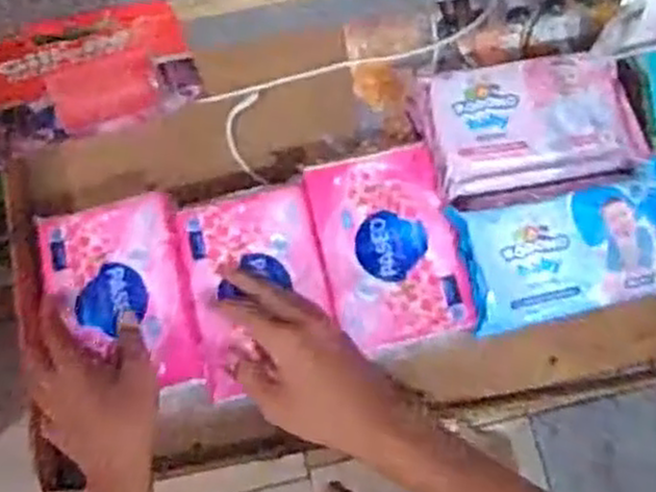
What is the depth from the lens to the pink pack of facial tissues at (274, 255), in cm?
65.9
